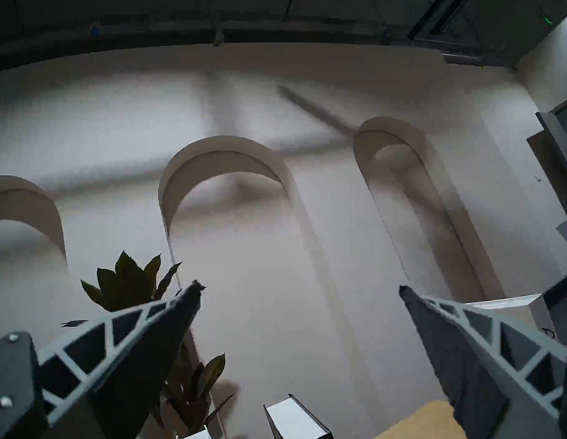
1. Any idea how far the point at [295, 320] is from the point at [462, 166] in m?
1.85
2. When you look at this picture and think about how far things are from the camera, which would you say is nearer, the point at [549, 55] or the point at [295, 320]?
point at [295, 320]
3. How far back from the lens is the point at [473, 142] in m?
2.50
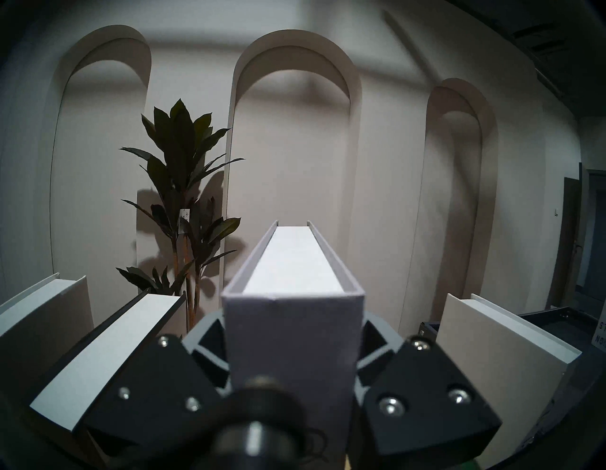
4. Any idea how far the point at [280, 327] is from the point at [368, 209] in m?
1.51
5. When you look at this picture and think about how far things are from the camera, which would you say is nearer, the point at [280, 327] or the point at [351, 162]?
point at [280, 327]
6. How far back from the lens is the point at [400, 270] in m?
1.59
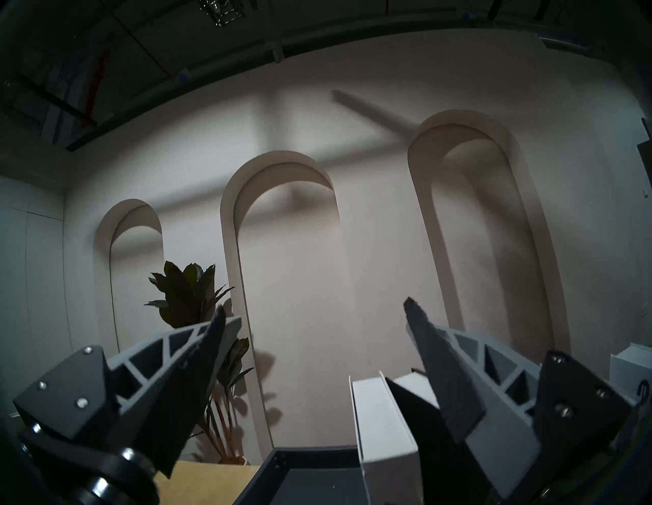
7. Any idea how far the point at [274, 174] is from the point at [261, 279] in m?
0.79
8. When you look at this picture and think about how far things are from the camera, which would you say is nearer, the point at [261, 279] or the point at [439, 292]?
point at [439, 292]
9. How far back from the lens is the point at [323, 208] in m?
1.77
